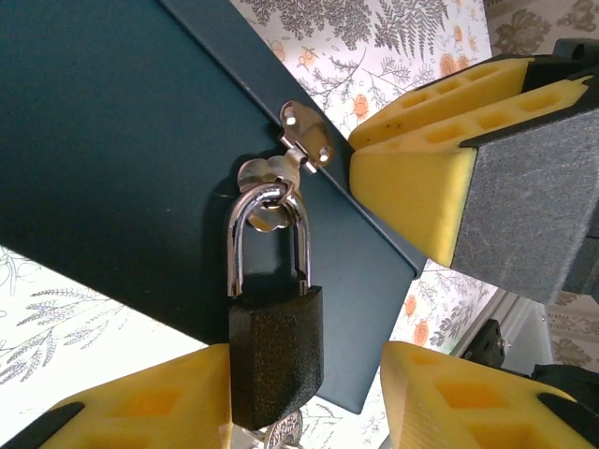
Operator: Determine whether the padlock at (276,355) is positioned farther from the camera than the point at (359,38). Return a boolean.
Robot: False
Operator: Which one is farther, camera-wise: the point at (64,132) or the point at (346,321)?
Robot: The point at (346,321)
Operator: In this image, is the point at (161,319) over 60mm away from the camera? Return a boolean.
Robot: True
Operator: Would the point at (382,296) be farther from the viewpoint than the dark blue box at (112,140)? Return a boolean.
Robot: True
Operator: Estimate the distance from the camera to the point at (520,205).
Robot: About 91mm
